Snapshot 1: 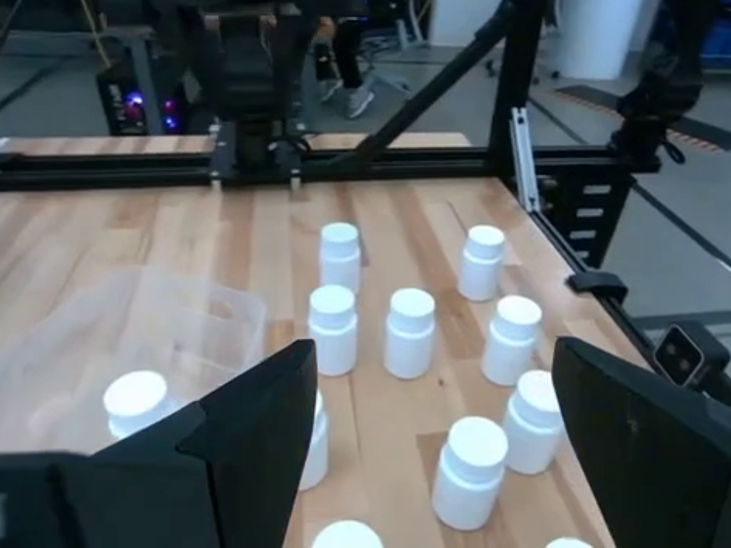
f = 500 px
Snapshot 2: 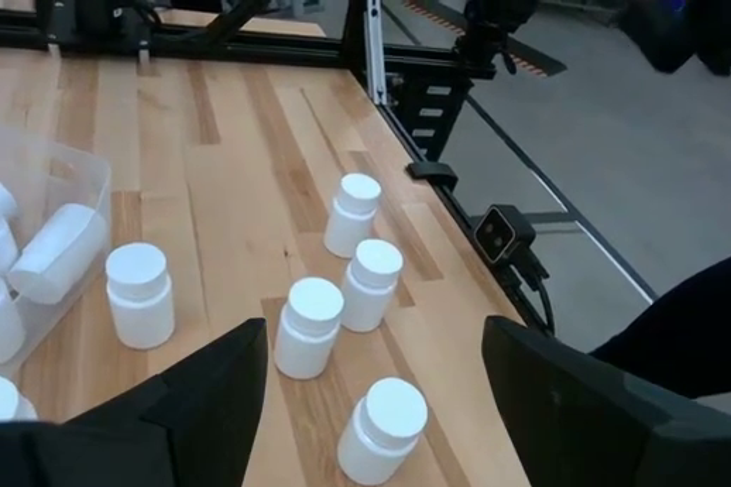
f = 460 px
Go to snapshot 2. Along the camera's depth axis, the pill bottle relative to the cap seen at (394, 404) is farther.
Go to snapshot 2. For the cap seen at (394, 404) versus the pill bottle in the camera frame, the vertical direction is down.
